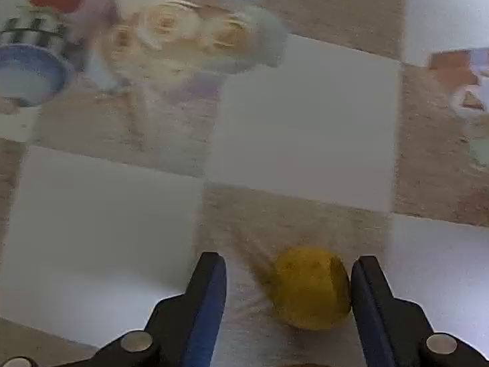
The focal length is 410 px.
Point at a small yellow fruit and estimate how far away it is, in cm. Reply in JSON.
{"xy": [308, 282], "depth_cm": 11.7}
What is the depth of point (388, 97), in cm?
15.2
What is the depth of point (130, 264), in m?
0.121
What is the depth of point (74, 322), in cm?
11.2
